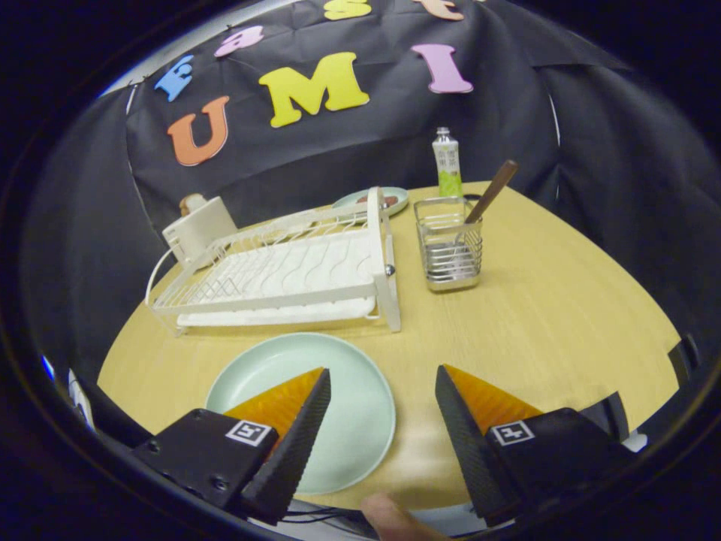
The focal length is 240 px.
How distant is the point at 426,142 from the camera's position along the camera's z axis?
68.4cm

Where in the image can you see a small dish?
[390, 199]

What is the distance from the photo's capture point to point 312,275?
0.38m

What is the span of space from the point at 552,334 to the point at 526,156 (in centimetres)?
83.9

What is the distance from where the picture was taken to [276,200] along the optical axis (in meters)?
0.82

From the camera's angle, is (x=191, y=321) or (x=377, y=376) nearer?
(x=377, y=376)

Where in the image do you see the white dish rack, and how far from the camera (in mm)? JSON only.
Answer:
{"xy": [282, 274], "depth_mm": 407}

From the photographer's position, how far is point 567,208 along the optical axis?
0.66m

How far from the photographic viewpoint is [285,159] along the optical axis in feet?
2.41

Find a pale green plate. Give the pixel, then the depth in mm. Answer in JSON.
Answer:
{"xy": [342, 391], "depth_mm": 194}

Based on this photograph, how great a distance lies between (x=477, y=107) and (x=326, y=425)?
1006 mm

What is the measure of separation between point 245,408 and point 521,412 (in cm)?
12.8

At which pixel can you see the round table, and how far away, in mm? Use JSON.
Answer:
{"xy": [575, 315], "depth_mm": 193}

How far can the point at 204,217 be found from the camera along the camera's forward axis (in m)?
0.54

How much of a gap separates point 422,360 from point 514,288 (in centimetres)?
16.6

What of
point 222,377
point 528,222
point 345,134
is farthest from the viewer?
point 345,134

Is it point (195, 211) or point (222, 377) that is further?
point (195, 211)

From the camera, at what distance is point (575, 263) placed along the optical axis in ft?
0.86

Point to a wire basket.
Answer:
(451, 244)

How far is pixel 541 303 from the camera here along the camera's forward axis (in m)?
0.23

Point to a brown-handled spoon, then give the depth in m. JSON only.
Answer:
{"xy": [492, 191], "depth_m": 0.207}

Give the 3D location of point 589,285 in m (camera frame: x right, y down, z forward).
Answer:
(0.311, 0.022, 0.218)

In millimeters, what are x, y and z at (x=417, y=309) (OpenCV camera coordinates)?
(68, 54, 283)
